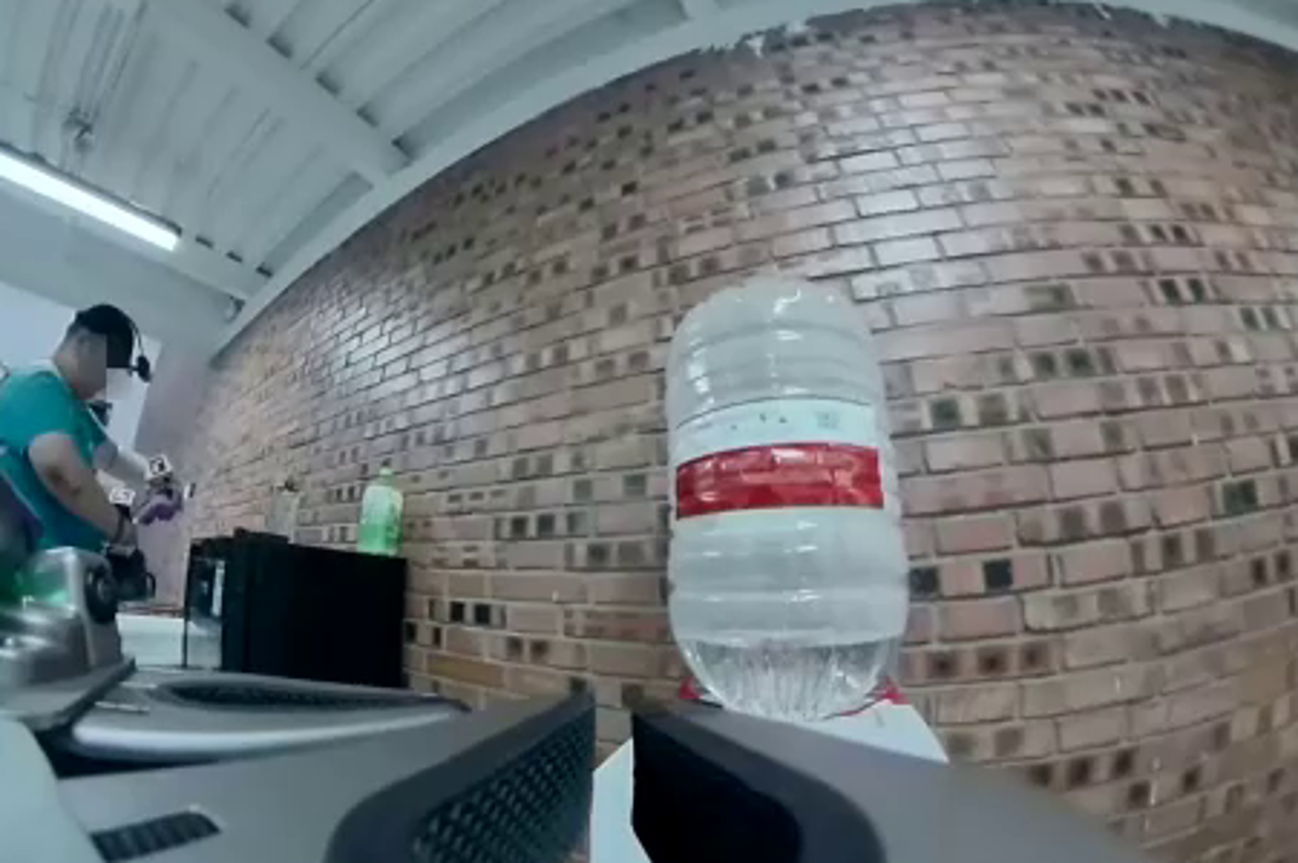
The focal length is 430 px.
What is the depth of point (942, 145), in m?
0.590
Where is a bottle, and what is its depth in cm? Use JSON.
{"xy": [787, 562], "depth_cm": 34.1}
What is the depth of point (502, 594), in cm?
83.2
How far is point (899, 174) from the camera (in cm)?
62.5
